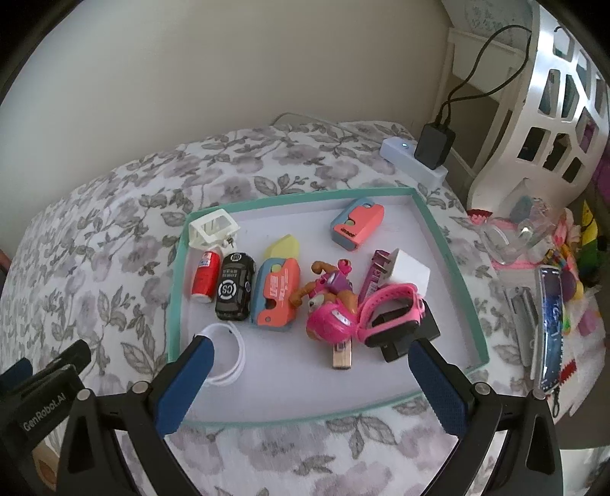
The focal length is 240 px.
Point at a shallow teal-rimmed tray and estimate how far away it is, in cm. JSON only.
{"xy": [435, 231], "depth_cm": 24.7}
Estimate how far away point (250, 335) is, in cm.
21.3
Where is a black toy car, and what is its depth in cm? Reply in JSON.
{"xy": [235, 292], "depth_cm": 20.4}
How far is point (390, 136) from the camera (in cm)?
39.8
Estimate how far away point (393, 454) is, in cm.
15.4
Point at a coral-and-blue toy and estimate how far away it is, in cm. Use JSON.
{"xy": [276, 296], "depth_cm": 21.0}
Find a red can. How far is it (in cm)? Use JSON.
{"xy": [205, 277], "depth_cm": 22.2}
